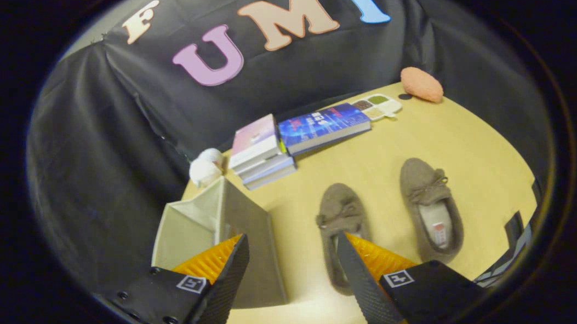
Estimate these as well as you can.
Question: What distance is the surface at 244,298 from the camera at, in cm? Answer in JSON.
Answer: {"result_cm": 15.9}

Question: In this picture, how far from the camera is the surface at 253,262, in cm? Answer in JSON.
Answer: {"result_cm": 23.6}

Question: Range to the surface at 259,36, in cm? Answer in JSON.
Answer: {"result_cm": 57.3}

Question: Determine the distance from the surface at 276,287 to the surface at 253,262. Use cm. Answer in JSON.
Answer: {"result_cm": 8.0}

